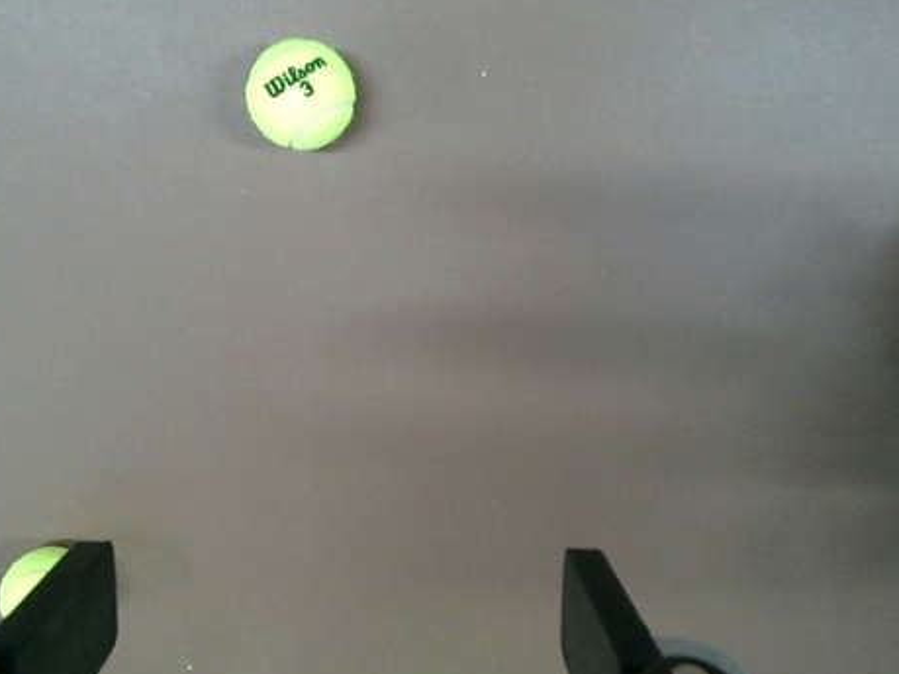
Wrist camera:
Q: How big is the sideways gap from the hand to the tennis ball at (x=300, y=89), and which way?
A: left: 4.3 cm
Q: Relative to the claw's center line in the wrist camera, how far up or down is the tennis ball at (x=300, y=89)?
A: up: 16.5 cm
